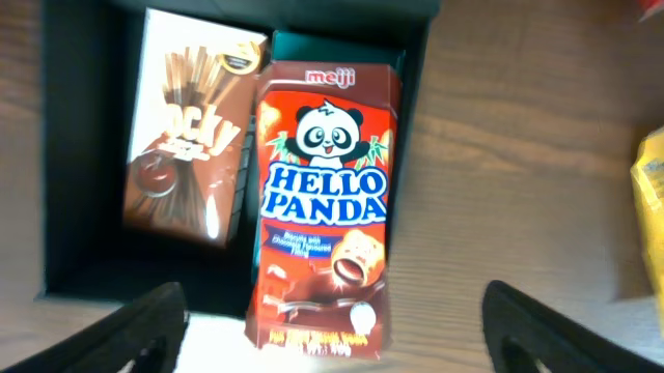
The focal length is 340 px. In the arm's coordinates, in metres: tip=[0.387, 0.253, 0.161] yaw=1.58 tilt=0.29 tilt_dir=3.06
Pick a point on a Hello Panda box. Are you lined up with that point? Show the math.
Hello Panda box: at (327, 197)
Going straight down, the gripper lands at: (325, 227)
Gap right in the image ~ 0.001 m
Gap up in the image ~ 0.016 m
Image right, in the arm's axes = (cos(yaw), sin(yaw)) = (cos(1.58), sin(1.58)) = (-0.009, 1.000)
Image up, in the arm's axes = (-sin(yaw), cos(yaw)) = (-1.000, -0.009)
Move = gap right * image right + gap up * image up = 0.001 * (-0.009, 1.000) + 0.016 * (-1.000, -0.009) = (-0.016, 0.001) m
Goal = tip + move = (0.387, 0.253) + (-0.016, 0.001) = (0.371, 0.254) m
Length of the move = sqrt((-0.016)**2 + 0.001**2) = 0.016 m
Lined up (within 0.02 m)? 0.016 < 0.02, so yes
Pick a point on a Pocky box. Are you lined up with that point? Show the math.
Pocky box: at (187, 135)
Going straight down, the gripper lands at: (325, 227)
Gap right in the image ~ -0.090 m
Gap up in the image ~ 0.049 m
Image right, in the arm's axes = (cos(yaw), sin(yaw)) = (cos(1.58), sin(1.58)) = (-0.009, 1.000)
Image up, in the arm's axes = (-sin(yaw), cos(yaw)) = (-1.000, -0.009)
Move = gap right * image right + gap up * image up = -0.090 * (-0.009, 1.000) + 0.049 * (-1.000, -0.009) = (-0.048, -0.090) m
Goal = tip + move = (0.387, 0.253) + (-0.048, -0.090) = (0.339, 0.163) m
Length of the move = sqrt((-0.048)**2 + (-0.090)**2) = 0.102 m
Lined up (within 0.02 m)? 0.102 >= 0.02, so no
